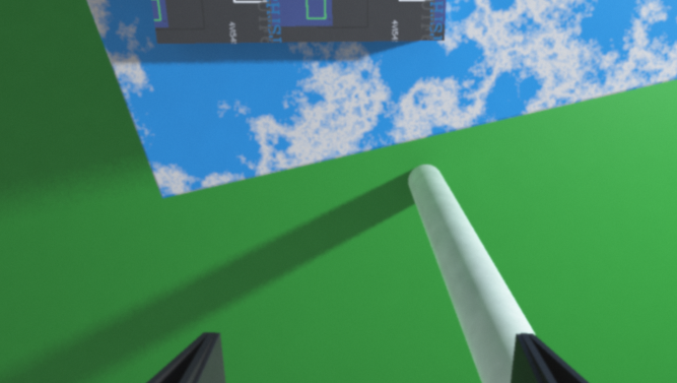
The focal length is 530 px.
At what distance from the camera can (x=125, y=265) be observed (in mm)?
1490

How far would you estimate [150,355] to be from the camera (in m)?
1.587

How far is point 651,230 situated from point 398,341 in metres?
0.788

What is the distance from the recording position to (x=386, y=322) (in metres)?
1.547

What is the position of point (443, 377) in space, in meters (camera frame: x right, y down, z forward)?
(0.323, 0.572, 1.611)

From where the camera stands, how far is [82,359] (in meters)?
1.593

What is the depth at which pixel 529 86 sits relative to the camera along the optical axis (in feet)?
1.331

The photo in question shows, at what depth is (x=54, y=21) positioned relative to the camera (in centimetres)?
127.9

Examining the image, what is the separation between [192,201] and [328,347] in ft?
1.926

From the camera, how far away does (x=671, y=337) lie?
156.1cm

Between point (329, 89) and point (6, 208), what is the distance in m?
1.351

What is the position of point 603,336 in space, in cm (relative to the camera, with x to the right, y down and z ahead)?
(80.2, 44.0, 156.1)

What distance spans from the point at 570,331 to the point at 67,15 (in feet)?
5.249

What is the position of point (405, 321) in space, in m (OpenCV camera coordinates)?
(0.198, 0.383, 1.546)

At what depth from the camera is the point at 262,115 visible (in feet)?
1.362

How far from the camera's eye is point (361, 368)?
5.252 ft
